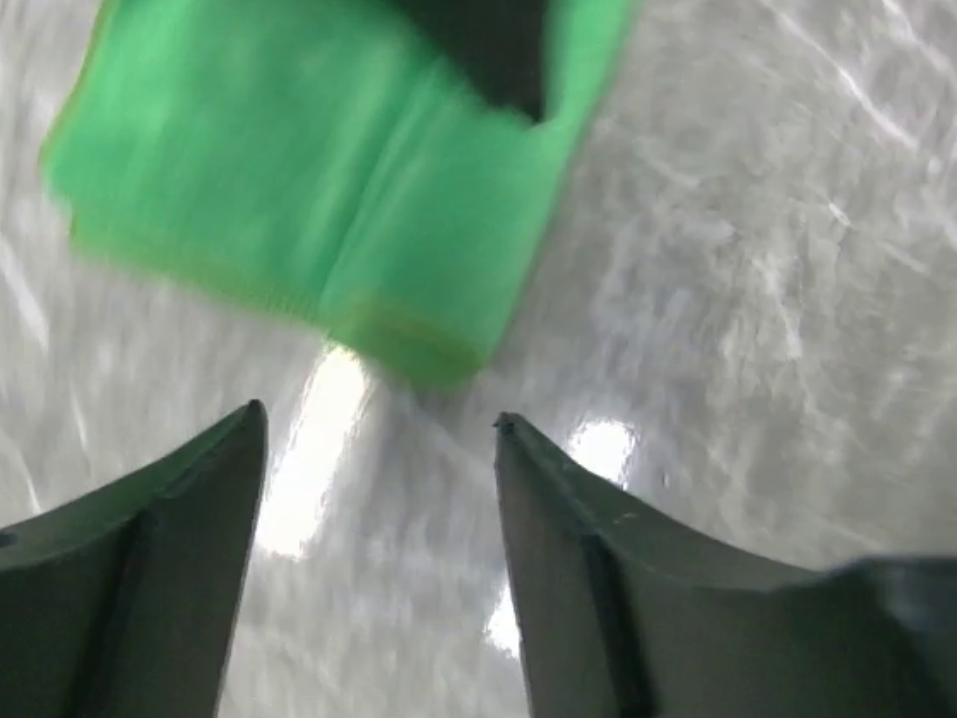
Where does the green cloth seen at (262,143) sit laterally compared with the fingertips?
Left 52 millimetres
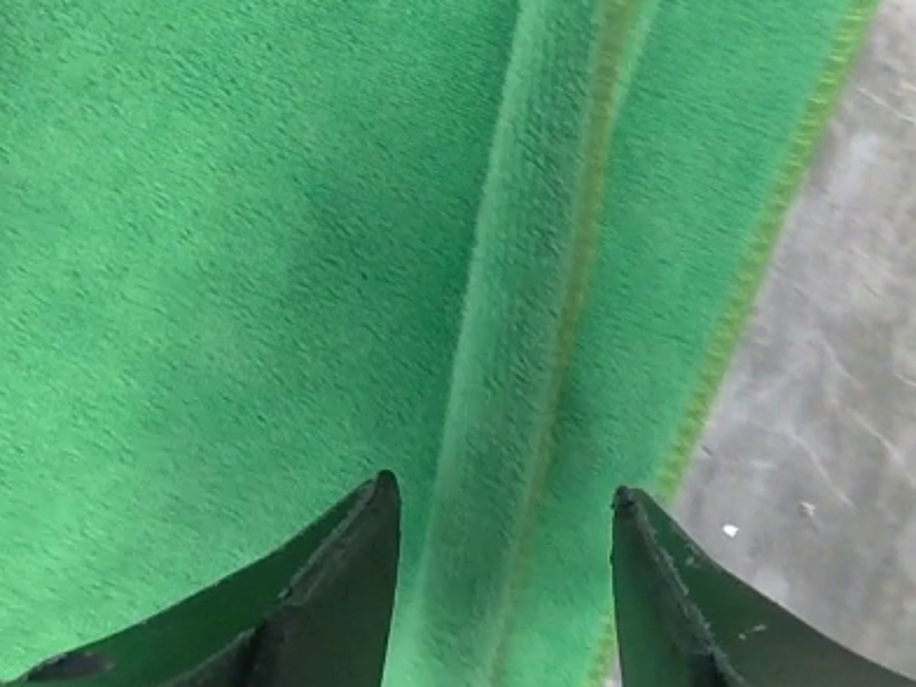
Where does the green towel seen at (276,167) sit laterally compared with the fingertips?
Left 38 millimetres
